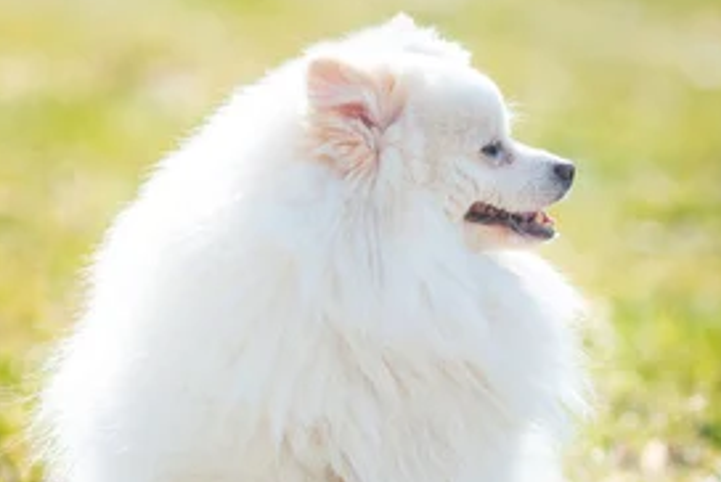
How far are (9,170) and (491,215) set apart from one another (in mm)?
6076

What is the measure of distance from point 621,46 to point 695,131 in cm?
258

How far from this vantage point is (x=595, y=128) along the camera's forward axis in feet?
38.6

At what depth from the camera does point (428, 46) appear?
436 centimetres

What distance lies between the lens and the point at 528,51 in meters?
13.8

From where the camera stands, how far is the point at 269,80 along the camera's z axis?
13.8ft

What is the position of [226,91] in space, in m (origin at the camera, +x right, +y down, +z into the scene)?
(-0.83, -0.93, 11.83)

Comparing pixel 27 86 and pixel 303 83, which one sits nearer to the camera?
pixel 303 83

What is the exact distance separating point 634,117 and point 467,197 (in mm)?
8163

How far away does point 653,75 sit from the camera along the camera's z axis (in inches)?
537

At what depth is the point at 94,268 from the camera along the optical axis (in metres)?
4.40

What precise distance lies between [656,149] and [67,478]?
24.0 feet

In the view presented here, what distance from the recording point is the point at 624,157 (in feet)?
36.4

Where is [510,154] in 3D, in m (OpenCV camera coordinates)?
(0.33, -0.19, 4.20)

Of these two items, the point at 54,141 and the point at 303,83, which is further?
the point at 54,141

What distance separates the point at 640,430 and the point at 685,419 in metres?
0.19

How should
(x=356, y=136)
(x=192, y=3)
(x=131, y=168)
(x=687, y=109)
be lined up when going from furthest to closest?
(x=192, y=3), (x=687, y=109), (x=131, y=168), (x=356, y=136)

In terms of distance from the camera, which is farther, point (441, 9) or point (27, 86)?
point (441, 9)

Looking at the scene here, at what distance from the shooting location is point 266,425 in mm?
3918

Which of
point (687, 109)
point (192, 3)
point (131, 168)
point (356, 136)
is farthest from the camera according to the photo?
point (192, 3)

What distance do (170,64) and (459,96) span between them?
8.80m

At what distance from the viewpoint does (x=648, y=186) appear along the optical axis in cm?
1048

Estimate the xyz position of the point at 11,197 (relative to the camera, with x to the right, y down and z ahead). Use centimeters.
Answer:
(-170, -21, 934)
